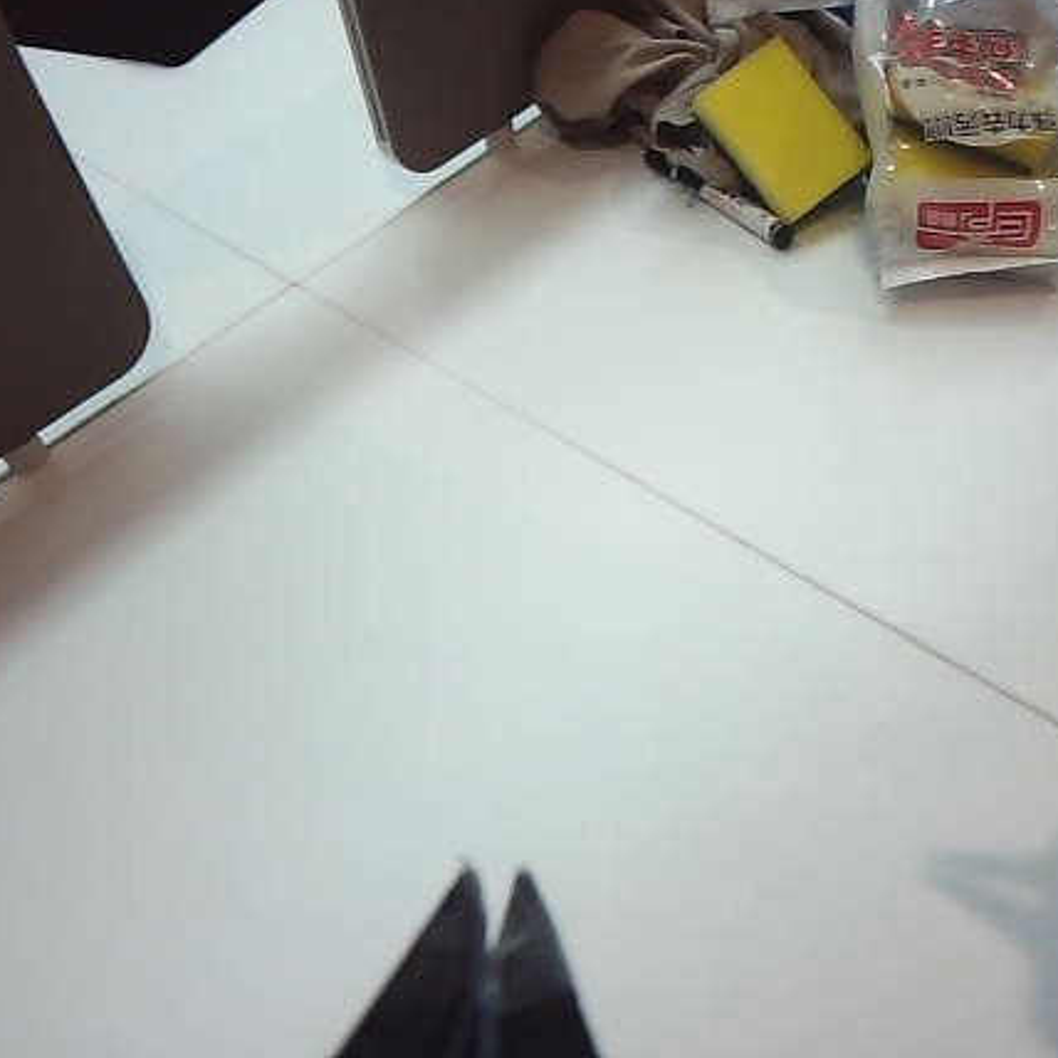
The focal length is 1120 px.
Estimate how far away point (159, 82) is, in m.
0.998
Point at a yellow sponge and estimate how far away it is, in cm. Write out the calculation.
Pixel: (770, 117)
Edge pixels: (731, 67), (829, 191)
Size in the image = sqrt((829 - 731)**2 + (191 - 67)**2) = 158 px
Real size ~ 10.3 cm
Depth = focal length * real size / size in the image = 1120 * 10.3 / 158 = 73.0 cm
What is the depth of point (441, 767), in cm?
51.1
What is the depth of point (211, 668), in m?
0.562
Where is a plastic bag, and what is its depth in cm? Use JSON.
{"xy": [972, 191], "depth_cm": 64.9}
